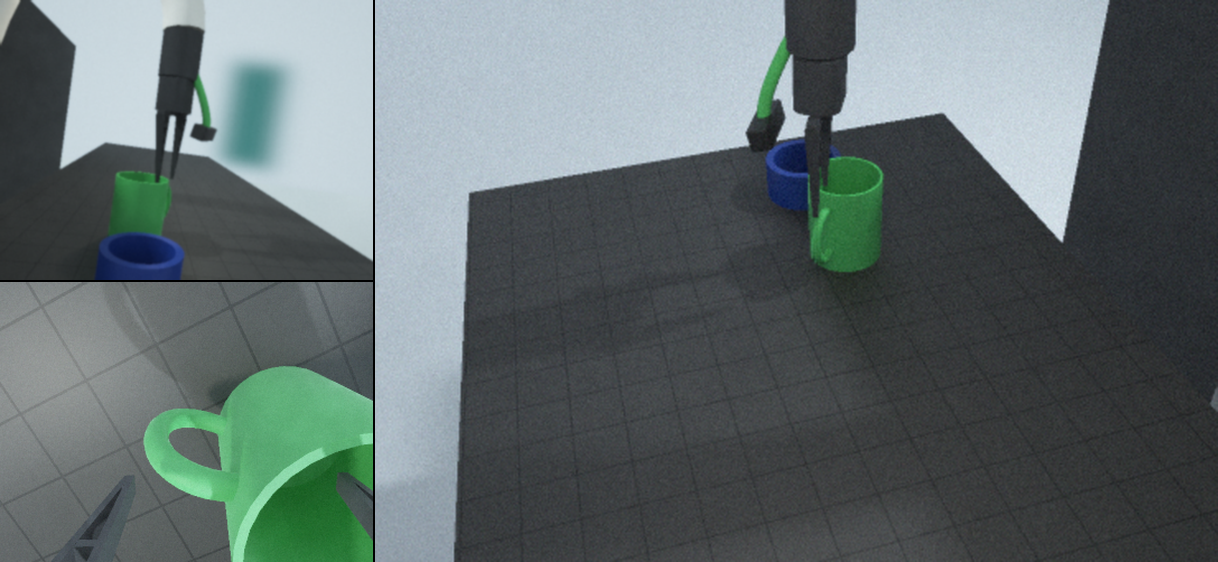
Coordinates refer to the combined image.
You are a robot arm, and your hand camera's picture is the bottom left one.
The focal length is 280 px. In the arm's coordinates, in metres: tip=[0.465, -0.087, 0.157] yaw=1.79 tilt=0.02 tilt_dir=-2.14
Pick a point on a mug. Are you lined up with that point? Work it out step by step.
Mug: pixel (308, 507)
Where the gripper would land: (220, 398)
Error right in the image ~ 0.050 m
Error up in the image ~ -0.058 m
Image right, in the arm's axes = (cos(yaw), sin(yaw)) = (cos(1.79), sin(1.79)) = (-0.217, 0.976)
Image up, in the arm's axes = (-sin(yaw), cos(yaw)) = (-0.976, -0.217)
Move = error right * image right + error up * image up = 0.050 * (-0.217, 0.976) + (-0.058) * (-0.976, -0.217) = (0.046, 0.061) m
Target = tip + move = (0.465, -0.087) + (0.046, 0.061) = (0.511, -0.026) m
Distance to move = sqrt(0.046**2 + 0.061**2) = 0.076 m
Lined up (within 0.02 m)? 0.076 >= 0.02, so no
